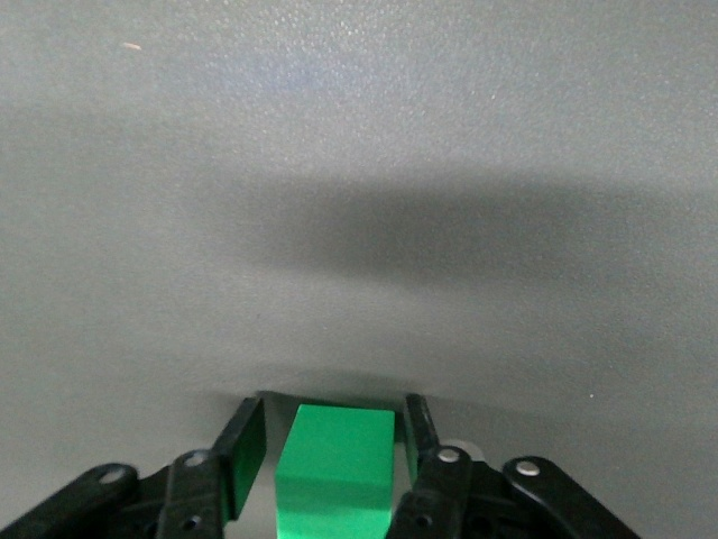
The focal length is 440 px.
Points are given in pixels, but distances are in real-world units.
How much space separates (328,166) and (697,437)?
0.150 m

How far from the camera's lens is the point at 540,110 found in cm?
11.9

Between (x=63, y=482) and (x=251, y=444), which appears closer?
(x=251, y=444)

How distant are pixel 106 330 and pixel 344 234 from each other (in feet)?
0.307

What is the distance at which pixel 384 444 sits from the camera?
13.8 cm

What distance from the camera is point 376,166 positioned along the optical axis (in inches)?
5.04

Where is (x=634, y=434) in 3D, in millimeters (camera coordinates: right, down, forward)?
(92, 54, 146)

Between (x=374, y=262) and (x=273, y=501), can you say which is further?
(x=273, y=501)

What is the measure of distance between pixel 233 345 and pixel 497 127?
0.109 metres

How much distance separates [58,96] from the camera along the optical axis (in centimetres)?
13.0

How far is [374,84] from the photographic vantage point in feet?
0.398

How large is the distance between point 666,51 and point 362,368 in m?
0.125

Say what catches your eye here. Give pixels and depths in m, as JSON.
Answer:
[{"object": "green cube", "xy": [337, 460], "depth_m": 0.130}]

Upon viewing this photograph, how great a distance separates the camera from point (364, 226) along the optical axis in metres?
0.134

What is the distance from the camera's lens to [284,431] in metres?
0.160

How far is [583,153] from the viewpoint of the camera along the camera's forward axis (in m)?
0.121

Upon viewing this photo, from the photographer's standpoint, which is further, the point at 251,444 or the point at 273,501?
the point at 273,501

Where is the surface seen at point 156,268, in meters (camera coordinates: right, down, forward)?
(-0.069, -0.002, 0.145)
